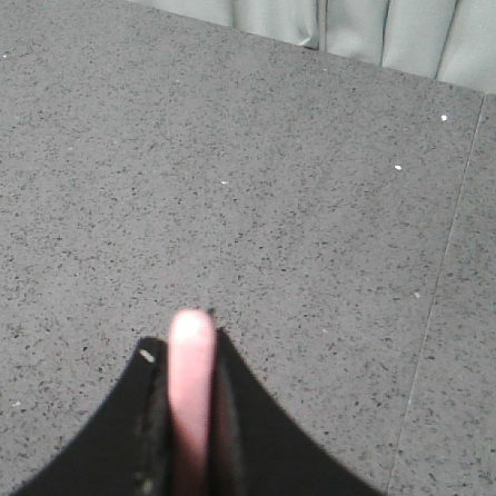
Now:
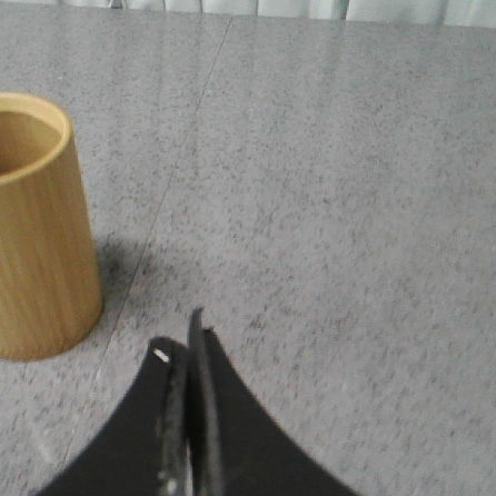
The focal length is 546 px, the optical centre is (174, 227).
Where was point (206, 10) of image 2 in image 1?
[444, 78]
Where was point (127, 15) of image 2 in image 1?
[327, 62]
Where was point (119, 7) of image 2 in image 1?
[315, 48]
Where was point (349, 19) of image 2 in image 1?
out of view
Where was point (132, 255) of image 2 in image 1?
out of view
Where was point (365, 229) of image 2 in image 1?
out of view
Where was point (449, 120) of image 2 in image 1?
out of view
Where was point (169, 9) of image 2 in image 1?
[388, 65]
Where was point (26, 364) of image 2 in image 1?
out of view
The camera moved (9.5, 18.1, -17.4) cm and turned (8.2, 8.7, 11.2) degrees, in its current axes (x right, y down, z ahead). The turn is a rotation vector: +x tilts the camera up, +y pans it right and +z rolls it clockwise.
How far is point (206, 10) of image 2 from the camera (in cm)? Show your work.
Same point in image 1: (444, 78)
Lens distortion: small
With the camera's turn undone = (444, 78) rotated by (-8.2, -8.7, -11.2) degrees = (318, 128)
Shift in y = 128 - 10 = 118 px
Pixels from centre = 128 - 227 = -99 px
Depth = (focal length × move down - pixels from centre × move ahead) / shift = (546 × 18.1 - (-99) × (-17.4)) / 118 = (9882.6 - 1722.6) / 118 = 8160 / 118 = 69.2 cm
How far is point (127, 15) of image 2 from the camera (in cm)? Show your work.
Same point in image 1: (327, 62)
Lens distortion: small
With the camera's turn undone = (327, 62) rotated by (-8.2, -8.7, -11.2) degrees = (212, 130)
Shift in y = 130 - 15 = 115 px
Pixels from centre = 130 - 227 = -97 px
Depth = (focal length × move down - pixels from centre × move ahead) / shift = (546 × 18.1 - (-97) × (-17.4)) / 115 = (9882.6 - 1687.8) / 115 = 8194.8 / 115 = 71.3 cm
